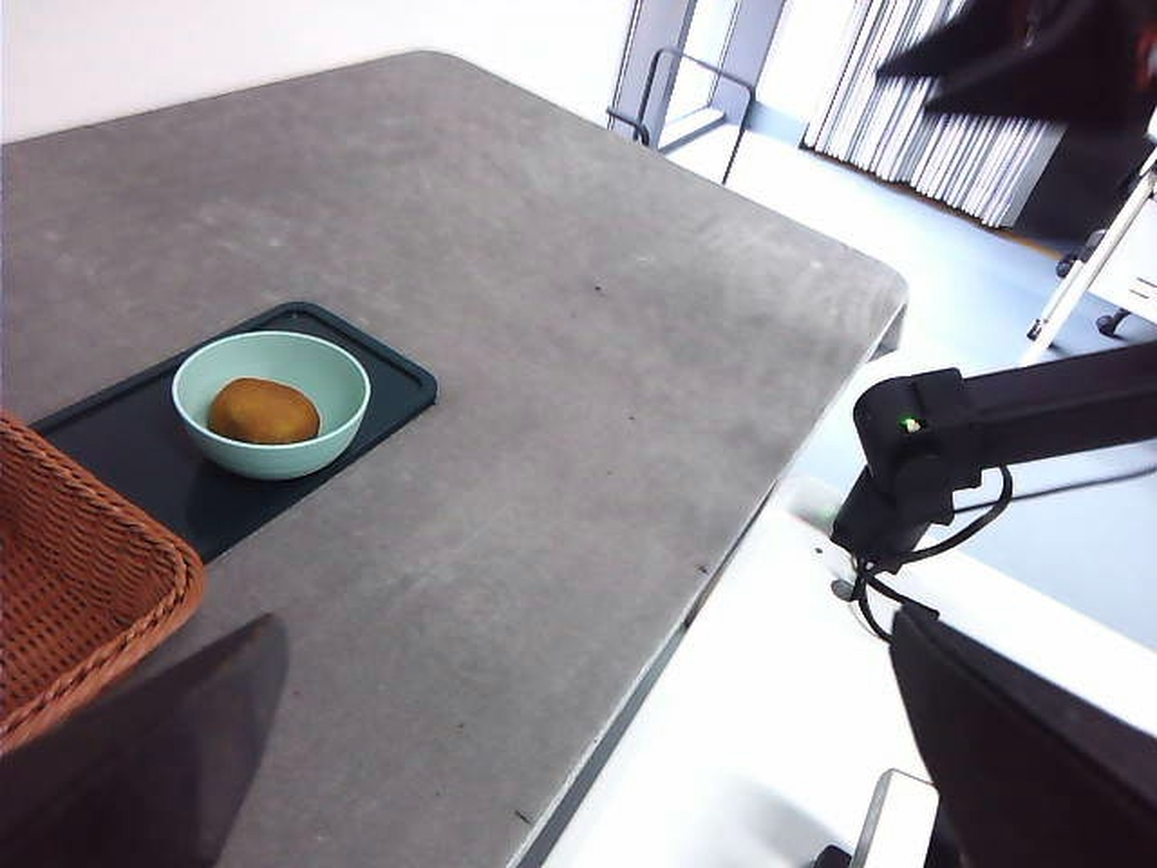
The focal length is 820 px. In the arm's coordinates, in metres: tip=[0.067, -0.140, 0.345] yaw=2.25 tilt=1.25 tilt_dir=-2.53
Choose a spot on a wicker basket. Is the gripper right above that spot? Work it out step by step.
Wicker basket: at (82, 579)
Going straight down, the gripper lands: below the picture
Offset right in the picture ≈ -0.230 m
Offset up in the picture ≈ 0.226 m
Picture right, in the arm's axes = (cos(yaw), sin(yaw)) = (cos(2.25), sin(2.25)) = (-0.628, 0.778)
Picture up, in the arm's axes = (-sin(yaw), cos(yaw)) = (-0.778, -0.628)
Move = offset right × picture right + offset up × picture up = -0.230 × (-0.628, 0.778) + 0.226 × (-0.778, -0.628) = (-0.031, -0.321) m
New position = tip + move = (0.067, -0.140) + (-0.031, -0.321) = (0.036, -0.461) m
Length of the move = √((-0.031)² + (-0.321)²) = 0.322 m
Lined up (within 0.02 m)? 0.322 ≥ 0.02, so no
